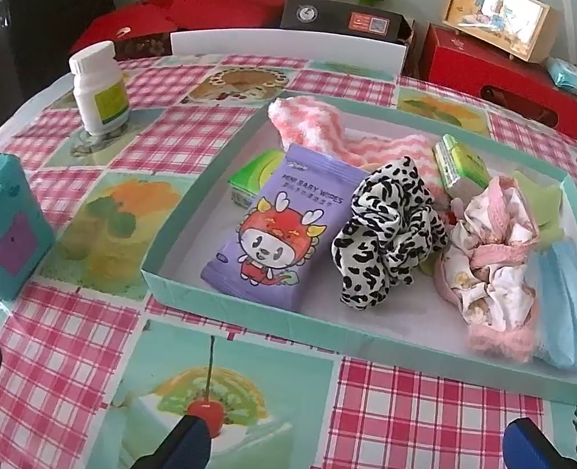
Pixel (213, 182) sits 248 millimetres from the camera.
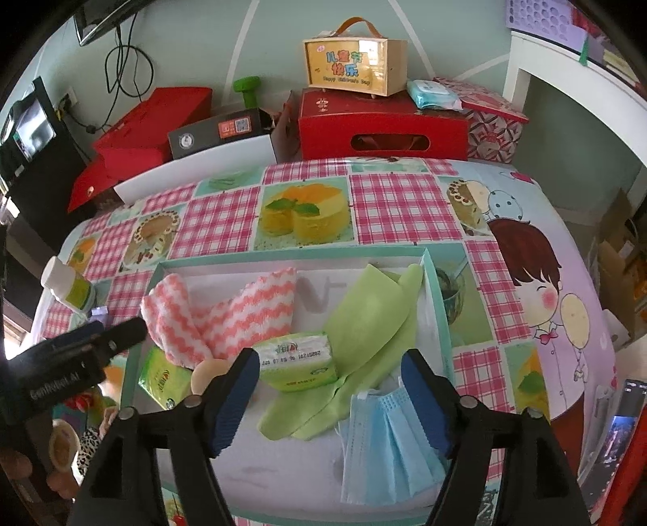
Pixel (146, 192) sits 406 millimetres from the camera.
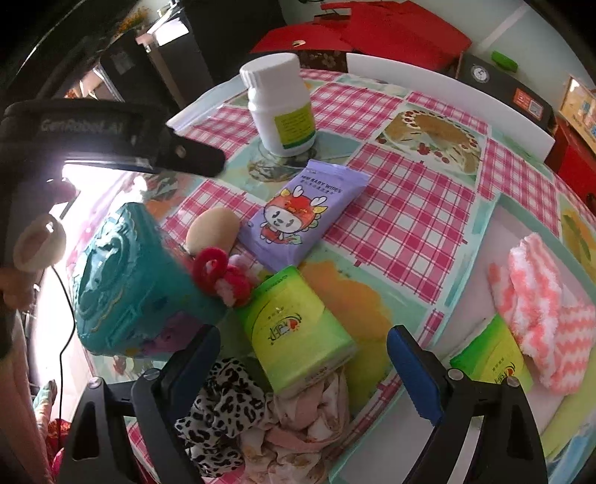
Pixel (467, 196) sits 162 millimetres from the camera.
